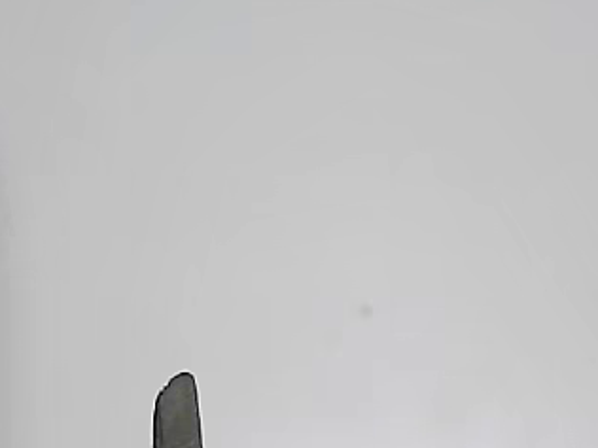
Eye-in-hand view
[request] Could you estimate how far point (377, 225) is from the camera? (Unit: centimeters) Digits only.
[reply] 31.7
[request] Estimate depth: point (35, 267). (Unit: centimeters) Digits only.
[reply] 32.1
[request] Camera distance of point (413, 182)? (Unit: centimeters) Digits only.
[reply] 32.1
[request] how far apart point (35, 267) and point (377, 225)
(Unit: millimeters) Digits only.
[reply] 86
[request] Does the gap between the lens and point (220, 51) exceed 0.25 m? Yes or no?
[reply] Yes.
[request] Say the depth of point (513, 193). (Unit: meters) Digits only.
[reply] 0.317
